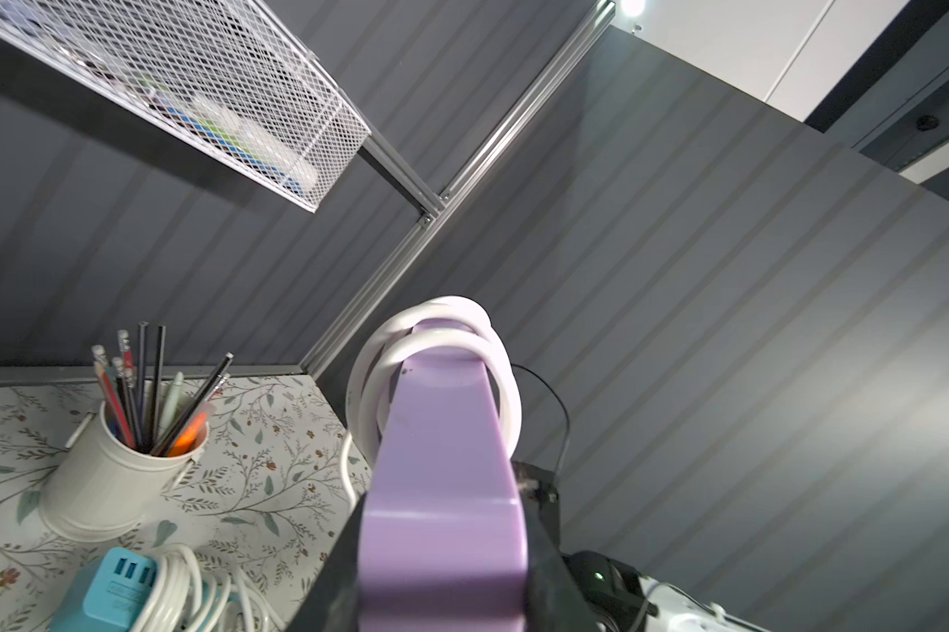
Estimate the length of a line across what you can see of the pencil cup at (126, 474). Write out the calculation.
Physical size ≈ 9.7 cm
Edges: (77, 428), (155, 502)
Apparent size = √((155 - 77)² + (502 - 428)²) = 108 px
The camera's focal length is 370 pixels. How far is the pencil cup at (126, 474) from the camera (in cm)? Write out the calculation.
Depth = focal length · physical size / apparent size = 370 · 9.7 / 108 = 33.2 cm
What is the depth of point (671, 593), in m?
0.351
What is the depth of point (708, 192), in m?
0.633
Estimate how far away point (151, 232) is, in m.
0.440
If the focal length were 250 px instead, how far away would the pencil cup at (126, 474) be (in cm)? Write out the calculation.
Depth = focal length · physical size / apparent size = 250 · 9.7 / 108 = 22.5 cm
